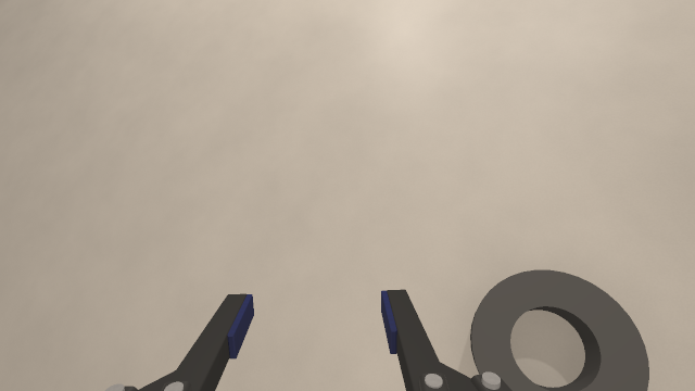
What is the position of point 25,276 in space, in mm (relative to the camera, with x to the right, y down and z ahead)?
(-245, 62, 266)

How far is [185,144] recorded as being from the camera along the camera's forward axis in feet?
0.886

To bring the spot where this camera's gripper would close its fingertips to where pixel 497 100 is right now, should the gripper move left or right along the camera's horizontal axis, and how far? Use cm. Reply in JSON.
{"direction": "right", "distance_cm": 10.2}

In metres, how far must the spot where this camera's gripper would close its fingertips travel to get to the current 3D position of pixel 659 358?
0.143

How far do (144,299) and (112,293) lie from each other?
0.094ft

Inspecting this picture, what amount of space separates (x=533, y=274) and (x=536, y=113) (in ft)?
0.319

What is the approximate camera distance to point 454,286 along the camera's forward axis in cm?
17.8

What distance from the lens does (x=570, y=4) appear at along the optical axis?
0.219 metres

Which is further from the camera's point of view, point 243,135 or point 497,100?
point 243,135

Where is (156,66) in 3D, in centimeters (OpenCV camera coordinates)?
(-17.3, -11.7, 31.7)

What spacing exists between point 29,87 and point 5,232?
170mm

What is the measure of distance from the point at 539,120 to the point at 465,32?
3.22 inches

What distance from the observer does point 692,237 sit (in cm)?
15.7

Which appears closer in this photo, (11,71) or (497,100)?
(497,100)

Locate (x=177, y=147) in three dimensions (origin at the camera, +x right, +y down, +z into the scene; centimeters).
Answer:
(-13.2, -3.7, 27.1)

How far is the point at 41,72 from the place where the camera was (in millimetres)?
371

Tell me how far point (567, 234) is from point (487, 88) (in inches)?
3.82

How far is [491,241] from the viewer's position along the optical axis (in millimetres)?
181

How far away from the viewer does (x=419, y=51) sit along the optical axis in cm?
23.9

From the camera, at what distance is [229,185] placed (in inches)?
9.56

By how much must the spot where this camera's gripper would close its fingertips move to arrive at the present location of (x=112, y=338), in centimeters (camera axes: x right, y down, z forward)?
(-13.8, 4.8, 8.1)

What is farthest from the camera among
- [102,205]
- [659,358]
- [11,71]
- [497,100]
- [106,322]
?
[11,71]

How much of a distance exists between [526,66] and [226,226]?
0.699ft

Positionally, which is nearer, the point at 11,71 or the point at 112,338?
the point at 112,338

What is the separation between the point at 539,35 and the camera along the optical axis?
0.218 metres

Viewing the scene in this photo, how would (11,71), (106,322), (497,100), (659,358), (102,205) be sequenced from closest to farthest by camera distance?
(659,358)
(497,100)
(106,322)
(102,205)
(11,71)

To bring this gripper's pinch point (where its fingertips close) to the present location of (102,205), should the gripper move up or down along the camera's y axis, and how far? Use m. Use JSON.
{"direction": "up", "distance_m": 0.036}
